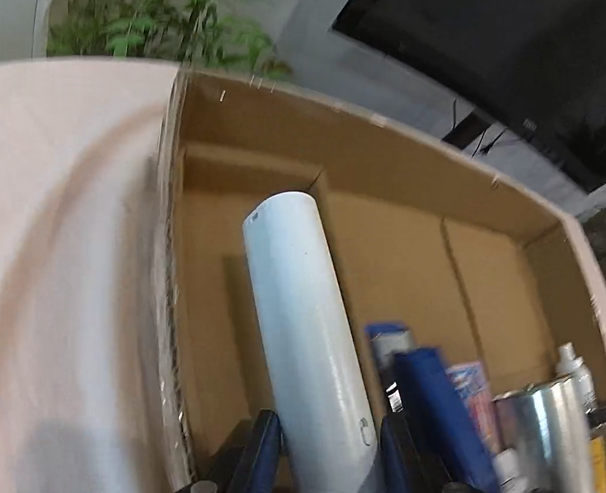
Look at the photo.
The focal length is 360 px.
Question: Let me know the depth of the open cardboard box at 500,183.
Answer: Estimated at 32.4cm.

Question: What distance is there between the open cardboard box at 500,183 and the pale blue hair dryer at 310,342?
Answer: Estimated: 30.4cm.

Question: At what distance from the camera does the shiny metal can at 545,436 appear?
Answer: The shiny metal can at 545,436 sits about 18.2cm away.

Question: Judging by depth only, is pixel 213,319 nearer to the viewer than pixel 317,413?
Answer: nope

